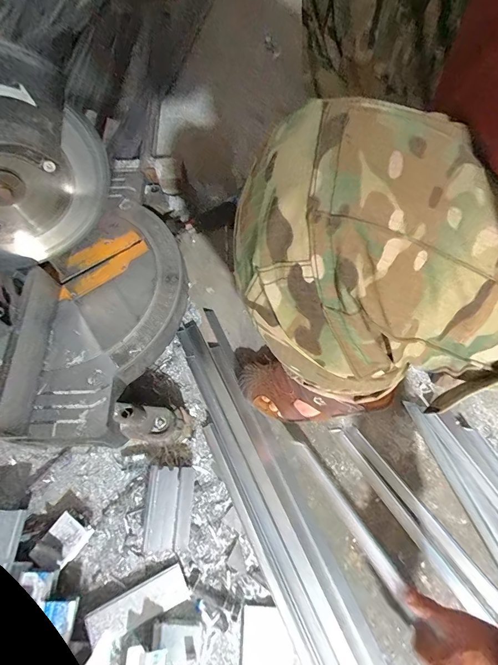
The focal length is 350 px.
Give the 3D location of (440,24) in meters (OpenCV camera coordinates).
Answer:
(0.185, -0.298, 0.335)

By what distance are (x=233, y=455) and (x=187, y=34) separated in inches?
47.59

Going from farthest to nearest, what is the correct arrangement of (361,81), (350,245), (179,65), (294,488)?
(179,65) > (294,488) > (361,81) > (350,245)

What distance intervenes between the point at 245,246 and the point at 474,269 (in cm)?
11.2

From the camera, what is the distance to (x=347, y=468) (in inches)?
21.91

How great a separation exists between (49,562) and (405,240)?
0.609 meters

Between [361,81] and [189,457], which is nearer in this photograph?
[361,81]

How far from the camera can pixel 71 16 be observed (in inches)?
41.73

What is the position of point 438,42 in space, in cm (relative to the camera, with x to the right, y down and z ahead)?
(18.7, -28.5, 34.0)

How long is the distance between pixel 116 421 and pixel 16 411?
118 mm

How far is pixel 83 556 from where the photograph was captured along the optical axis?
511 mm

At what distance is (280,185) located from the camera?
16.6 centimetres

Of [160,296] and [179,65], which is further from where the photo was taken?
[179,65]

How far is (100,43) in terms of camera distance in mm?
1000

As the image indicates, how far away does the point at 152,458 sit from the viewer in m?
0.564

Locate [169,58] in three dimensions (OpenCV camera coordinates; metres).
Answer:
(-0.230, -0.795, 1.004)

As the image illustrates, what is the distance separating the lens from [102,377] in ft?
1.593

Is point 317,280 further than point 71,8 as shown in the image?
No

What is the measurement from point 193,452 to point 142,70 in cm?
102.5

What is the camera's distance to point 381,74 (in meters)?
0.366

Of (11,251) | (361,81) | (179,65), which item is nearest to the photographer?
(361,81)

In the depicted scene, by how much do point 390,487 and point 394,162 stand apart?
20.84 inches

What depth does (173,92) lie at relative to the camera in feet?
3.143
